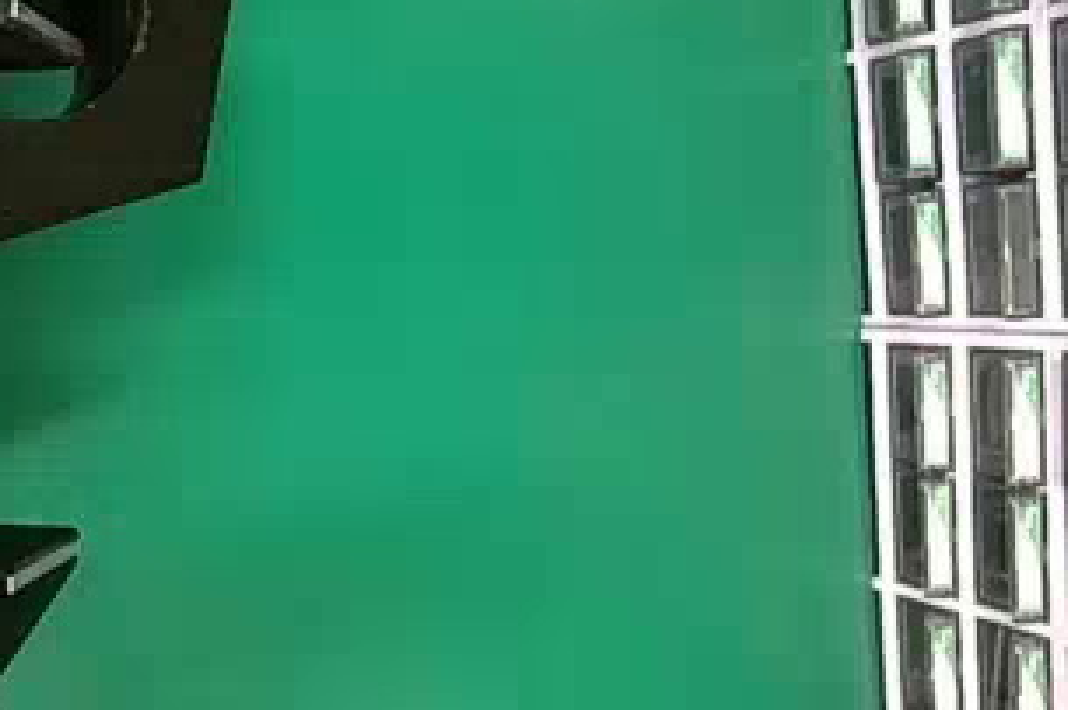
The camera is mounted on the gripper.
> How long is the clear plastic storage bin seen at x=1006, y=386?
0.075 m.
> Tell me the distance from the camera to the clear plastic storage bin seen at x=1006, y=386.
0.407 m.
